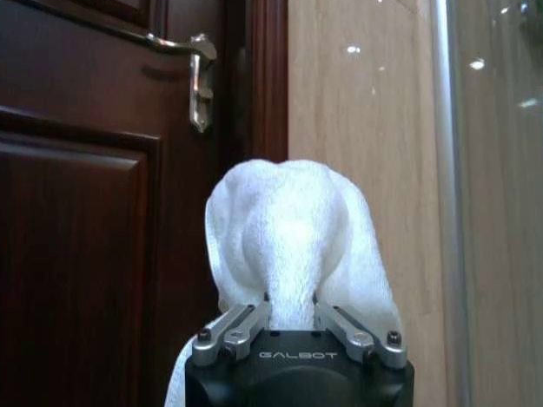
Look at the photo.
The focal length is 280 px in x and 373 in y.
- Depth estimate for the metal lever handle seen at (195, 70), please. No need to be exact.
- 21 in
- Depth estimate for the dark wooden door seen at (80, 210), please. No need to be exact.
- 17 in
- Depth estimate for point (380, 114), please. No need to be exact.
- 24 in
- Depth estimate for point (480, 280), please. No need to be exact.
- 27 in
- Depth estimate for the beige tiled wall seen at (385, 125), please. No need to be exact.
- 24 in
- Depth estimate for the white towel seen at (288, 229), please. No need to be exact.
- 8 in
